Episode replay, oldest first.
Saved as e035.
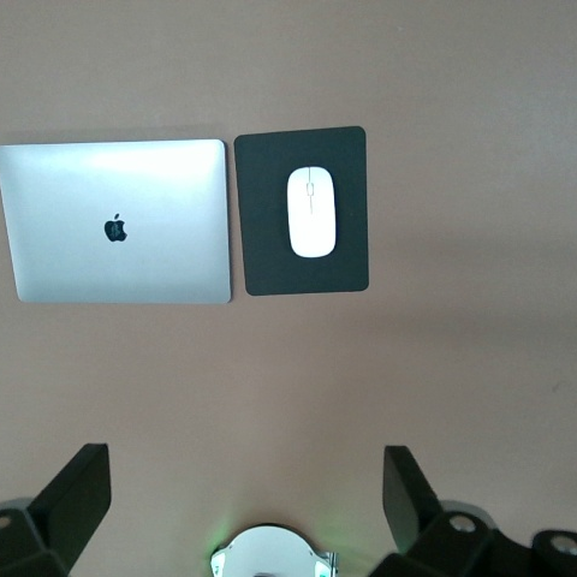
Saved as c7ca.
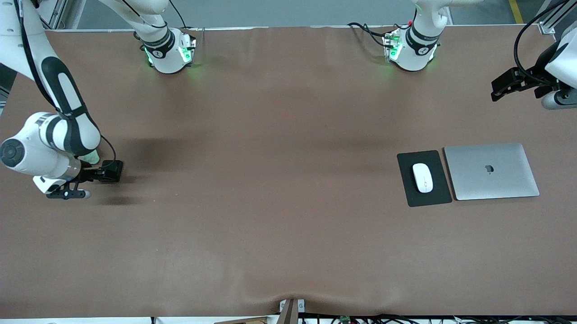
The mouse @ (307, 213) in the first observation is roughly 2.4 in across.
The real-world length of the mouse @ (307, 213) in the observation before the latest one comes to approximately 4.5 in.
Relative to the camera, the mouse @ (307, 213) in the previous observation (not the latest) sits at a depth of 22.9 in.
